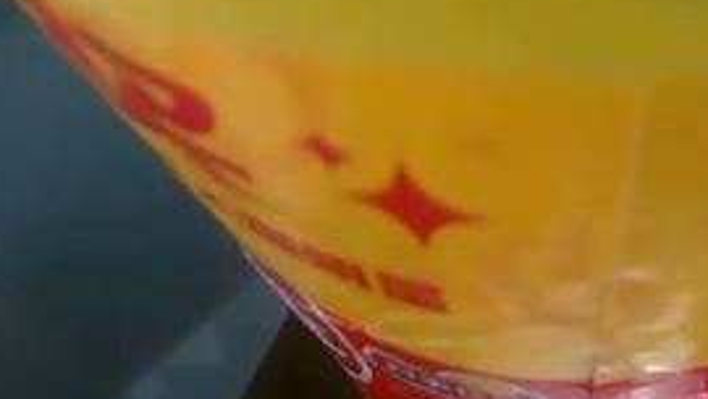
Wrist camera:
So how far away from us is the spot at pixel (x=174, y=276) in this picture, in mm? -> Around 291 millimeters
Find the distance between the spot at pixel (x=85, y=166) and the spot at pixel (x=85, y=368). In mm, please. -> Around 72 millimeters
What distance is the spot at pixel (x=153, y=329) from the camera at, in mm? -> Around 284 millimeters
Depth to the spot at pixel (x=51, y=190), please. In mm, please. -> Around 312 millimeters
